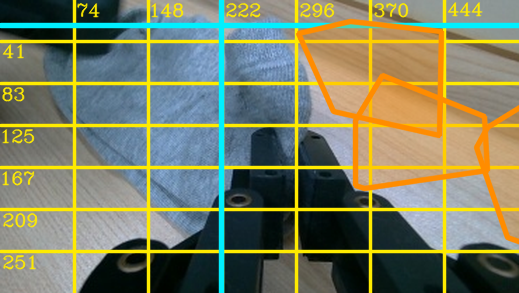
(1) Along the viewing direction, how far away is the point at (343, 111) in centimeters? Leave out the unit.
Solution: 13
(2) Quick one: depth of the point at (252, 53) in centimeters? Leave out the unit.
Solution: 9
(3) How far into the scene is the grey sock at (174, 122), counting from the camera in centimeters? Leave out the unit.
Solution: 13
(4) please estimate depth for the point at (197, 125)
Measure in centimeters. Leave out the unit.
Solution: 12
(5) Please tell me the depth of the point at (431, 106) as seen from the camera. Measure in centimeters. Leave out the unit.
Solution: 13
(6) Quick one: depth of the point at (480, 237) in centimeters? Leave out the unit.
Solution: 10
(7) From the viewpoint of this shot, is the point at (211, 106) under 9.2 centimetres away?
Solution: No.
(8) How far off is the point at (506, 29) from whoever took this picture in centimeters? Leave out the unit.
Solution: 12
